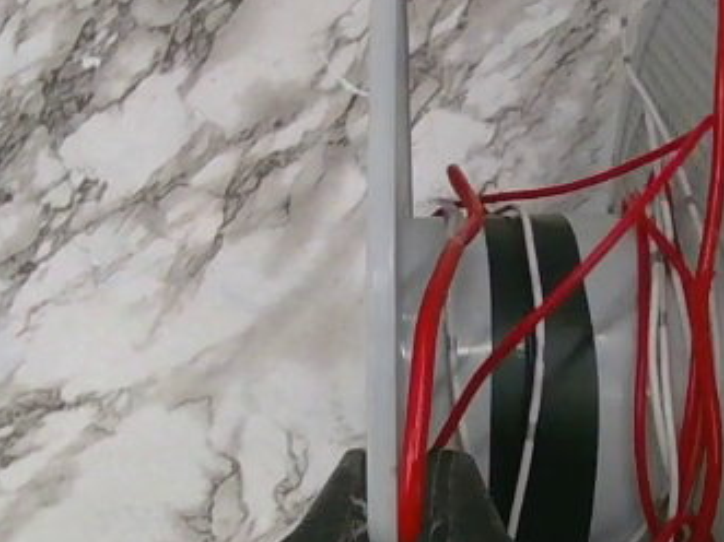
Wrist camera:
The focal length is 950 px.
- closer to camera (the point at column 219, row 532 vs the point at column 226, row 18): point at column 219, row 532
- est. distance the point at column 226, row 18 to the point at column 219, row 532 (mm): 216
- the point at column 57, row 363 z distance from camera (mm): 396
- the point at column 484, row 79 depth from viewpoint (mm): 392
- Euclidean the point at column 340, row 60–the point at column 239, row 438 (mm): 162
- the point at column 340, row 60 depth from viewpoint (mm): 407
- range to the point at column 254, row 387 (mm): 377
